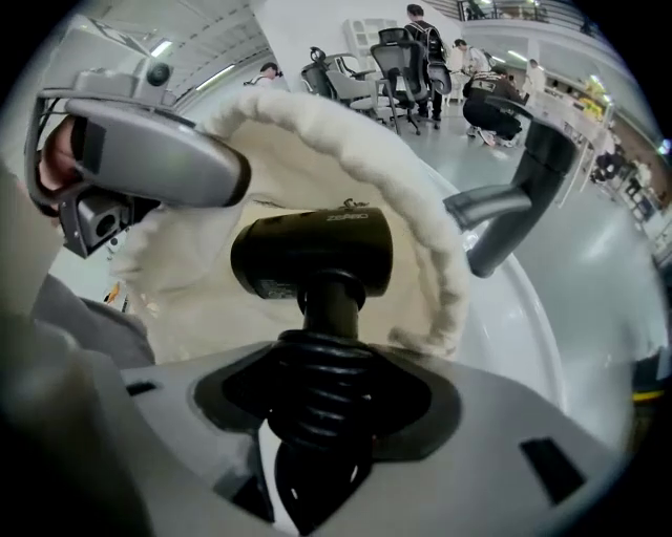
I want to know how far the spot at (424, 141) is from the camera. Report lengths in inches. Round it.
Answer:
The depth is 47 inches.
I want to know how far the spot at (447, 153) is from the camera. Report lengths in inches. Round it.
Answer:
The depth is 41 inches.
So how far is the spot at (447, 153) from the spot at (424, 141), in inches? Round it.
Answer:
About 13 inches, straight-line.
